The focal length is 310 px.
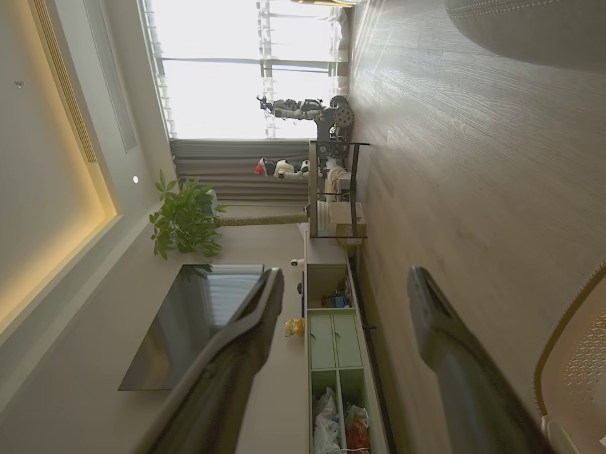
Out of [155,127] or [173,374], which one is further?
[155,127]

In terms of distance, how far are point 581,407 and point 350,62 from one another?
335.9cm

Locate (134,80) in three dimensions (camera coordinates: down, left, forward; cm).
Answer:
(-157.9, 179.3, 359.0)

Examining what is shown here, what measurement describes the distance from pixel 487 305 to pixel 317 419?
1.082m

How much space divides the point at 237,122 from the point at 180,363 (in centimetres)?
270.0

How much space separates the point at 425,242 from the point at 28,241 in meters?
3.034

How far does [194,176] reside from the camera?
402.1 centimetres

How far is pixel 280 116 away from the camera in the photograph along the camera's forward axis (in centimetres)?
322.7

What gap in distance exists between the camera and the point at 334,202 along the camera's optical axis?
2.582 m

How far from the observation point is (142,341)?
7.369 feet

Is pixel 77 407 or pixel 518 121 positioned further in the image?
pixel 77 407

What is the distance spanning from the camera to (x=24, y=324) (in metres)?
2.421

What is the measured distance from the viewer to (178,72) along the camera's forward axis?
3.599m

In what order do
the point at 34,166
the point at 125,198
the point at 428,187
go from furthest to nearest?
the point at 125,198 → the point at 34,166 → the point at 428,187

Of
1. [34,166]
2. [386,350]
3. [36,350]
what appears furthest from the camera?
[34,166]

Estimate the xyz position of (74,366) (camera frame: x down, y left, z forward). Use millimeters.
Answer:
(939, 1520, 2272)

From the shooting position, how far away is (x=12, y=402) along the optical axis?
2071 millimetres

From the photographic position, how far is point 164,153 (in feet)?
13.064

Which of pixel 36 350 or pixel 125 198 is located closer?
pixel 36 350

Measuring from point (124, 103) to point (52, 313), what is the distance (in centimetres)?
225.0

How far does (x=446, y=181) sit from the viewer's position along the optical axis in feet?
3.243

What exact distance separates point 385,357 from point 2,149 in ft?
10.099

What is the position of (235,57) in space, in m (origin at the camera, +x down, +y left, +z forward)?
(-1.802, 0.701, 3.428)
